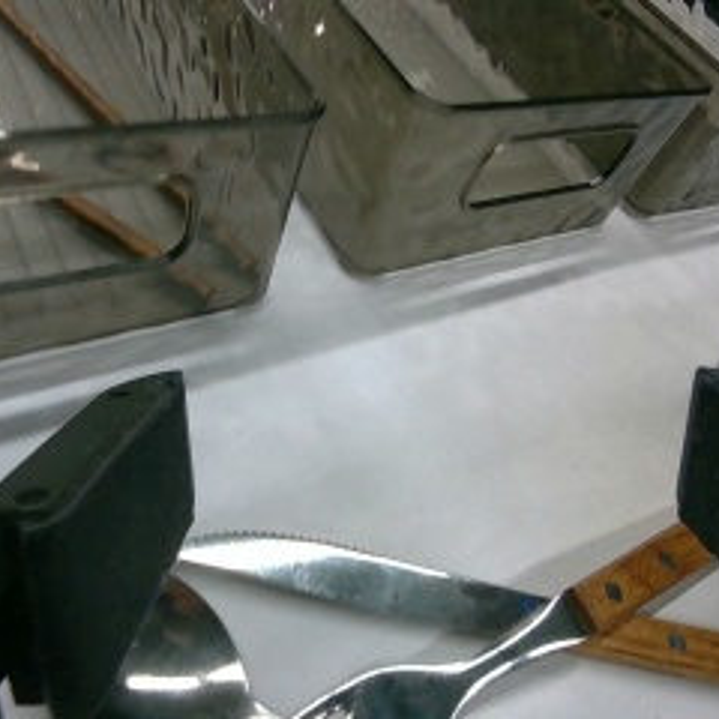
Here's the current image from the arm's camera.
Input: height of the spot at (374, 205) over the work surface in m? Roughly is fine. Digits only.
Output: 0.03
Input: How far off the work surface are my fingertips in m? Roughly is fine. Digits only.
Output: 0.08
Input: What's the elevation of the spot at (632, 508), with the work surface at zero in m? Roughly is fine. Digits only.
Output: 0.00
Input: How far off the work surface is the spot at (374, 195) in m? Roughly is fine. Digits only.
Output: 0.04
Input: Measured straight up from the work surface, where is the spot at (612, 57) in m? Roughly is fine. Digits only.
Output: 0.05
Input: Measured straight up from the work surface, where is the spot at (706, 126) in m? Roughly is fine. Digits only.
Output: 0.06
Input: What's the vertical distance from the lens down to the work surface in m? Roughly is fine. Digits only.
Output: 0.17
